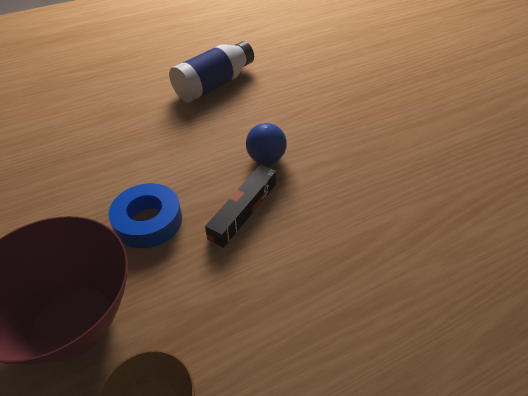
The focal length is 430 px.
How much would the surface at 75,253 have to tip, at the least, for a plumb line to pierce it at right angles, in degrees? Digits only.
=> 65
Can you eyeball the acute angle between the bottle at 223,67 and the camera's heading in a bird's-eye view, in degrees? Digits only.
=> 45
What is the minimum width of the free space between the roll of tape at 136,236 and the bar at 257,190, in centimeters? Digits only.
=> 3.0
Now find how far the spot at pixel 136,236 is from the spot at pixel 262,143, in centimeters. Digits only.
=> 15.0
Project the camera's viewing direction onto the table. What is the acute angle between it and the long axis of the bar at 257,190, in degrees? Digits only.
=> 32
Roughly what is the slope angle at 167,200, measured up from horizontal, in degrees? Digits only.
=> 0
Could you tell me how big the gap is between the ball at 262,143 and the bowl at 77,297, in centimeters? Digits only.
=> 16.9
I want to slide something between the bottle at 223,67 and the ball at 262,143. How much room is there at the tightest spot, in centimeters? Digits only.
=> 10.8
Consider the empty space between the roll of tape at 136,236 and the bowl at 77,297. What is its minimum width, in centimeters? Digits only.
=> 3.5
